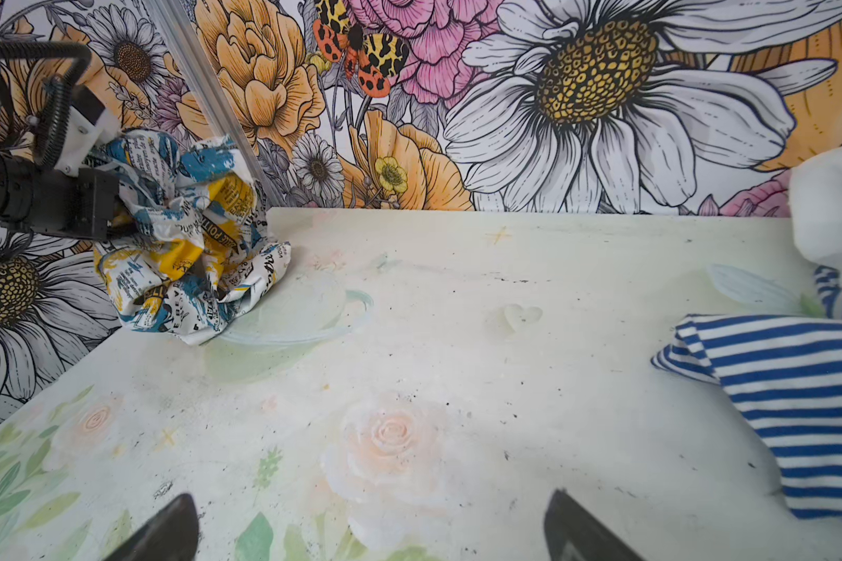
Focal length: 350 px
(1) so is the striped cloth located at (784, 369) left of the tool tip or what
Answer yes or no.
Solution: No.
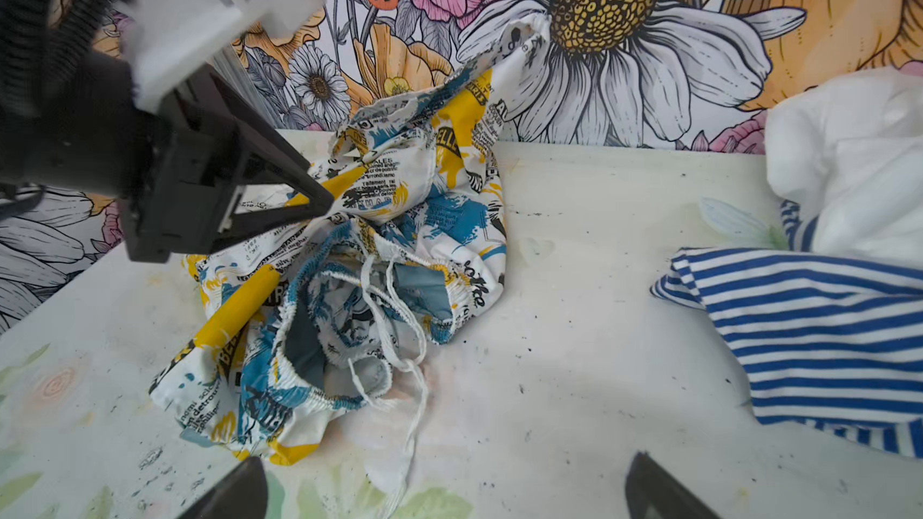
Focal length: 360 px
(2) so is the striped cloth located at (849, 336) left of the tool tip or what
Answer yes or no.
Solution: No.
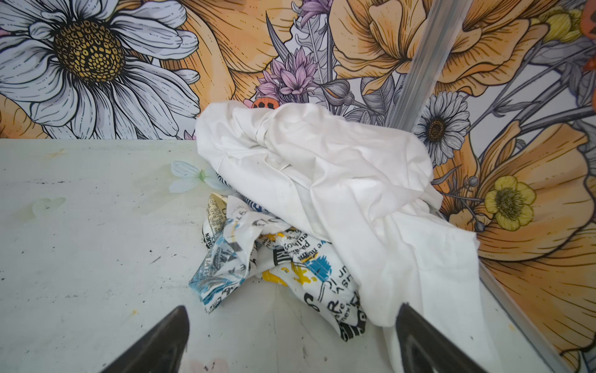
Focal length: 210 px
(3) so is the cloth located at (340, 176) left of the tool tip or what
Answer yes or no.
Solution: No.
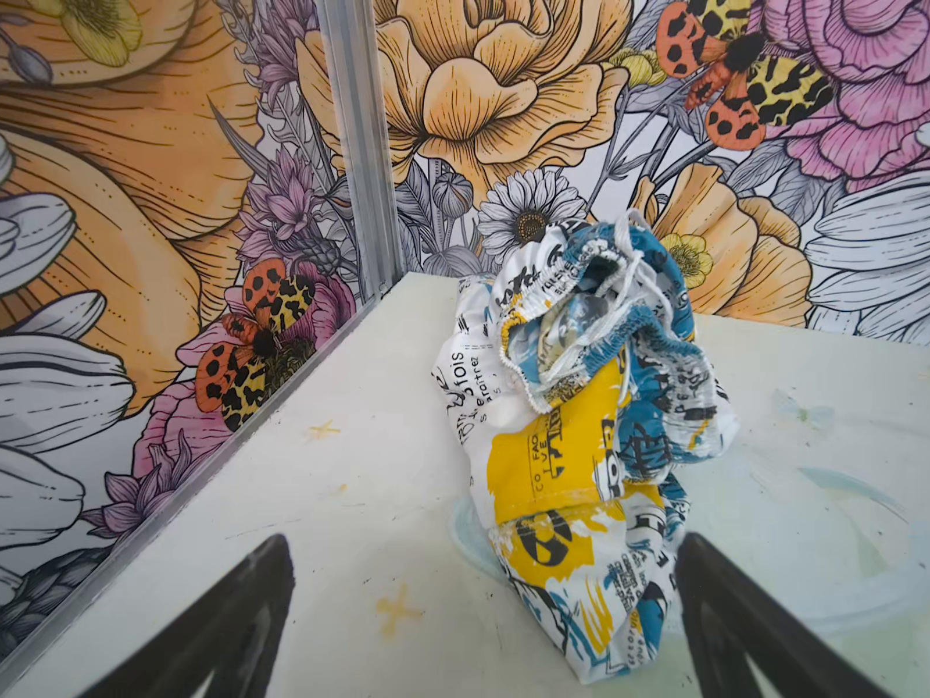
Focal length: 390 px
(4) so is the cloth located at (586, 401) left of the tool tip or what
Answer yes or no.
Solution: No.
